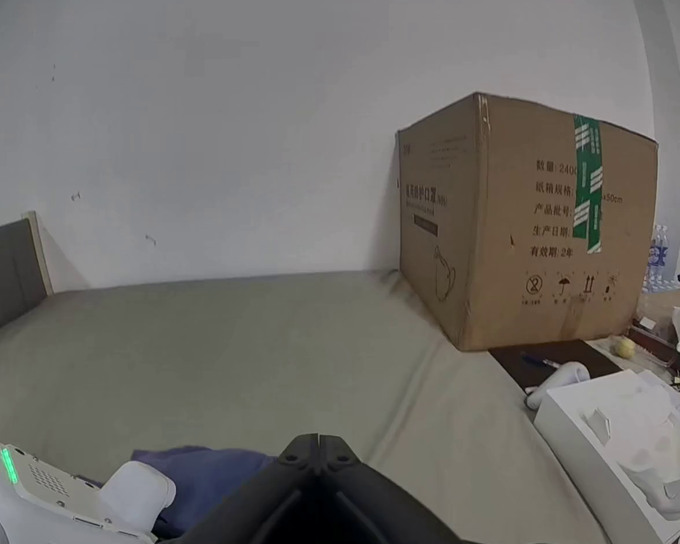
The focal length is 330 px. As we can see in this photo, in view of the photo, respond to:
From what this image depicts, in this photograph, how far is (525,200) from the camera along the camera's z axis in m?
0.545

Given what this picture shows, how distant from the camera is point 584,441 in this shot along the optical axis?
0.966 ft

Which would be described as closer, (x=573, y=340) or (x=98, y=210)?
(x=573, y=340)

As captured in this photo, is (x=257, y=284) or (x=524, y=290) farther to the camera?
(x=257, y=284)

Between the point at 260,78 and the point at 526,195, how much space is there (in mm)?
921

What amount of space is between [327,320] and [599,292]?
2.153 feet

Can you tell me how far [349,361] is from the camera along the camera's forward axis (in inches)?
23.74

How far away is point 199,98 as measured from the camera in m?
0.994

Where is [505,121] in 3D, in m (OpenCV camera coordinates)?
(0.294, -0.269, 0.505)

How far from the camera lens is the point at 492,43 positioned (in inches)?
38.88

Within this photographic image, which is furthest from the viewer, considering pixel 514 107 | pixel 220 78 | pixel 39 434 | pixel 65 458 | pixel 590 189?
pixel 220 78

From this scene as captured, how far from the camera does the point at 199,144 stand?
3.412ft

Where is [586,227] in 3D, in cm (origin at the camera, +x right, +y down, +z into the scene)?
(51.1, -10.2, 56.2)

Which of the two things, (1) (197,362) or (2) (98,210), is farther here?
(2) (98,210)

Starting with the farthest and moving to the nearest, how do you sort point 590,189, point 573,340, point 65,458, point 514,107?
point 573,340
point 590,189
point 514,107
point 65,458

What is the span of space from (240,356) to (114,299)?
69.3 cm

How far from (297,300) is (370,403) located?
48.3 cm

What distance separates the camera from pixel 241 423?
433mm

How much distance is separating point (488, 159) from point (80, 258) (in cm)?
146.4

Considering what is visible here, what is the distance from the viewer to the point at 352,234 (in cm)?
117.2

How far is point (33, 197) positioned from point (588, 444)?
1.857 meters

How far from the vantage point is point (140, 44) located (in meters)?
0.898

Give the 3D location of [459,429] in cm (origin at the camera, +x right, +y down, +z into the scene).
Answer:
(17.4, 21.9, 41.5)
